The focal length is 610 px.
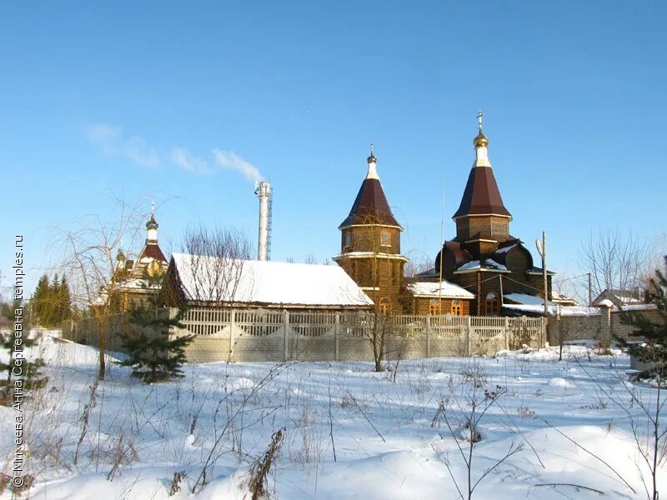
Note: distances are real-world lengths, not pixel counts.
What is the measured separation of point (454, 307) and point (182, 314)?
95.7 feet

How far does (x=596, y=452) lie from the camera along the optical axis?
14.5 ft

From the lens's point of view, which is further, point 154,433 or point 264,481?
point 154,433

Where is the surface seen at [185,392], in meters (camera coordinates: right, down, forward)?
(-2.35, 2.25, 9.60)

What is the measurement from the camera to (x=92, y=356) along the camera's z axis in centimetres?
1886

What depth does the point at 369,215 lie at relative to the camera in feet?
66.2

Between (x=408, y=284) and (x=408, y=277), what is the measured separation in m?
6.71

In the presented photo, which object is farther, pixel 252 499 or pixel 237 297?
pixel 237 297

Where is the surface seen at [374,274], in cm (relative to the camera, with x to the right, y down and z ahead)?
(122, 72, 1784)

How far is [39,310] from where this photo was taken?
1116 cm

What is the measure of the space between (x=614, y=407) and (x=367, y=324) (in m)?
11.7

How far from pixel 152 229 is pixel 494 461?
48523mm

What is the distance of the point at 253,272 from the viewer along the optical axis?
25.8 m

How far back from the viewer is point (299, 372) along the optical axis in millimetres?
13359

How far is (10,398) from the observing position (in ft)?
24.8

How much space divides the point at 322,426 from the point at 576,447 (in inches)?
108

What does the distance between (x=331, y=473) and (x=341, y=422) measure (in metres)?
2.35

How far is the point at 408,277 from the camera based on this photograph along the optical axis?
43.8 m

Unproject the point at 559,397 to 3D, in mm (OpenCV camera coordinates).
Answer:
(3365, 2195, 9031)

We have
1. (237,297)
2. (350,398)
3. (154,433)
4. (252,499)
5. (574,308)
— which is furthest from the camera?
(574,308)

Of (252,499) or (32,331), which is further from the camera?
(32,331)

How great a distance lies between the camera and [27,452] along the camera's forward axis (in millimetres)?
4879

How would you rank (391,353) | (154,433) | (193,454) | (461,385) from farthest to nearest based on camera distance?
(391,353) > (461,385) > (154,433) > (193,454)
